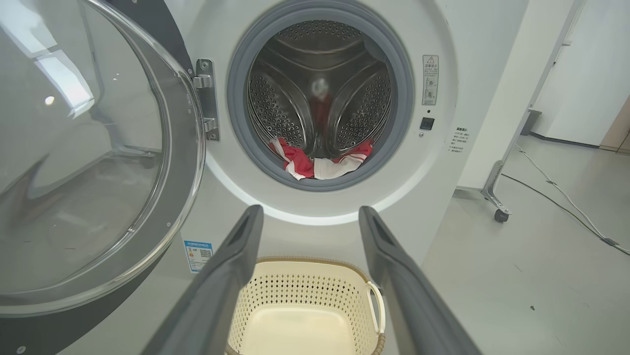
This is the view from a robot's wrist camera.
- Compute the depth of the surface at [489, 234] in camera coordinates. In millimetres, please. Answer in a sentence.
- The depth at the surface at [489, 234] is 949 mm.
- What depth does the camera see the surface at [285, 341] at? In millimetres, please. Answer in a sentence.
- From the viewpoint of this photo, the surface at [285, 341] is 506 mm away.
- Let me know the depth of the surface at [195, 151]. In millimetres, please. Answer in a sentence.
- From the viewpoint of this photo, the surface at [195, 151] is 289 mm away.
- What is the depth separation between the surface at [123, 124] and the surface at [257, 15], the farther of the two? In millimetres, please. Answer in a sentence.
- With the surface at [123, 124] set to zero depth, the surface at [257, 15] sits at 93 mm.
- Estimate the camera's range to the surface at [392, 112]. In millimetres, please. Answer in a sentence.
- From where the picture was taken, the surface at [392, 112] is about 432 mm away.
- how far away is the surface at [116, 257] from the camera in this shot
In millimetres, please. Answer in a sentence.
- The camera sees the surface at [116, 257] at a depth of 256 mm.
